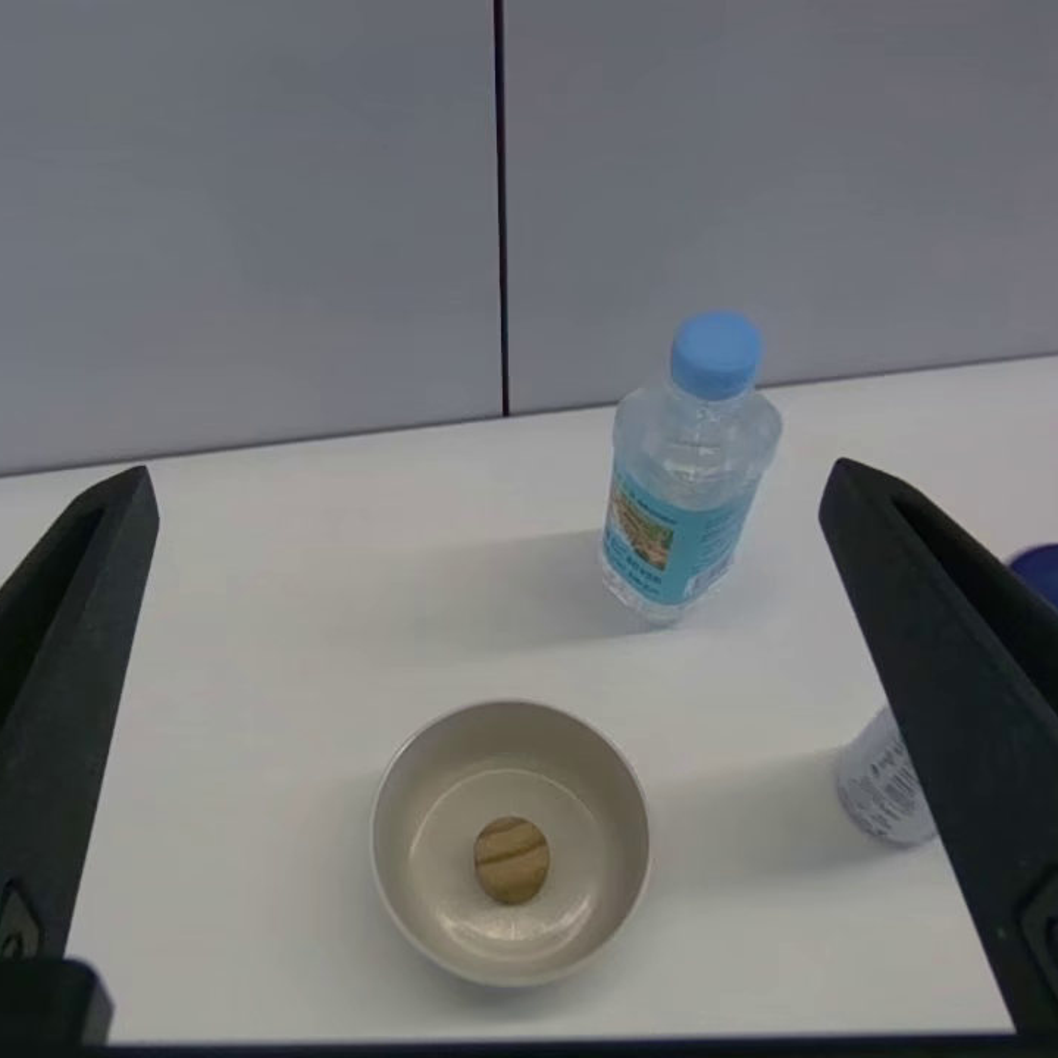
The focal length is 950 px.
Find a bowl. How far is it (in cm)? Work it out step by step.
Location: (591, 886)
Edge pixels: (510, 701), (510, 985)
Apparent size = 985 - 701 = 284 px
Real size ~ 11.7 cm
Distance from the camera = focal length * real size / apparent size = 950 * 11.7 / 284 = 39.1 cm
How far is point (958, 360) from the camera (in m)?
0.57
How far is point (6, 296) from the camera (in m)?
0.47
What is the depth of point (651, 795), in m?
0.44
